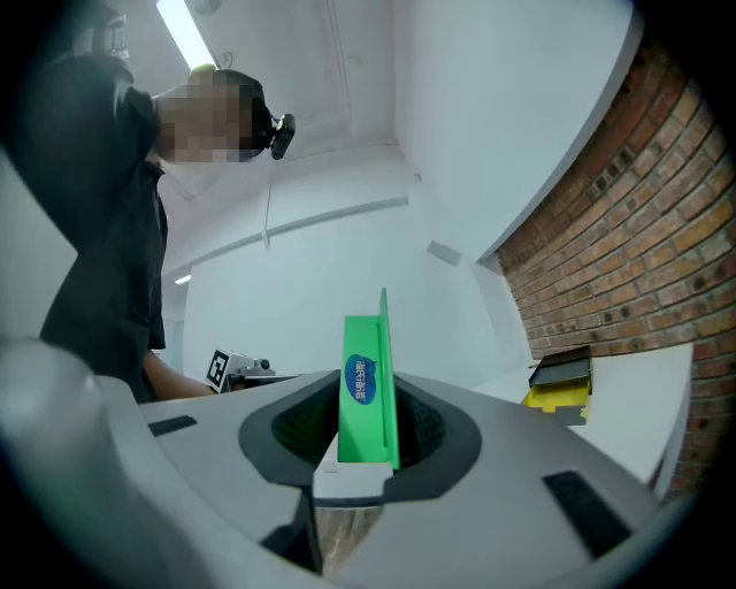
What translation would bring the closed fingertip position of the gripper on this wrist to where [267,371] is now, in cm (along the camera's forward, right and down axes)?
(15.8, -16.2, 9.4)

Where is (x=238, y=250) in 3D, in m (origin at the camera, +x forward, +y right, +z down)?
(1.444, -1.207, -0.358)

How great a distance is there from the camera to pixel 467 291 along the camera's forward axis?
1062 millimetres

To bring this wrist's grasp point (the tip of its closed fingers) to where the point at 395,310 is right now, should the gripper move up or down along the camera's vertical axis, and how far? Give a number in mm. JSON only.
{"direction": "down", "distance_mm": 94}

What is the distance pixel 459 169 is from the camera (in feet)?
2.786

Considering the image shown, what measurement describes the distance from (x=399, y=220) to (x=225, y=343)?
5.630ft

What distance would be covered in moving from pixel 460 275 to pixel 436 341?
491mm

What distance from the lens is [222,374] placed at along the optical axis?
0.207 meters

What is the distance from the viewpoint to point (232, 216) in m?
1.583

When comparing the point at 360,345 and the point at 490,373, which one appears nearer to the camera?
the point at 360,345

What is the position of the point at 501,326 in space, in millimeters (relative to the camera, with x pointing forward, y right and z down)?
(826, 792, 223)

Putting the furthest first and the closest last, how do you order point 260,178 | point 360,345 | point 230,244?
point 260,178
point 230,244
point 360,345

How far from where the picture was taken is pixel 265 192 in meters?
1.651

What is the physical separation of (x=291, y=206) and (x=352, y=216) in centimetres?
62.2

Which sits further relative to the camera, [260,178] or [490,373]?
[260,178]

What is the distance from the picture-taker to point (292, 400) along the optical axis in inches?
2.67

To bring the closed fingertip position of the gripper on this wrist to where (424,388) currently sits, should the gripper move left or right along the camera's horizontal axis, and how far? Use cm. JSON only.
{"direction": "right", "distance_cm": 3.9}

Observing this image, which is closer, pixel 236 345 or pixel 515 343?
pixel 515 343

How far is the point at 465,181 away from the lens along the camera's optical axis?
839 mm

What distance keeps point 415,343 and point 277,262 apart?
1202mm

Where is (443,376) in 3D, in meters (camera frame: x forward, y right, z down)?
(0.907, 0.472, 0.531)

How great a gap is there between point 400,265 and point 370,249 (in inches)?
10.13

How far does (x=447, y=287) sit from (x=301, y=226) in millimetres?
1291

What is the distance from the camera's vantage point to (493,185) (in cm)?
64.3

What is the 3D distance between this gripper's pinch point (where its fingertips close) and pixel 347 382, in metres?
0.013

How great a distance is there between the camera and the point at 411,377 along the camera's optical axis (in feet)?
0.303

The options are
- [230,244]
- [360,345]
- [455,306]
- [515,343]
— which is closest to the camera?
[360,345]
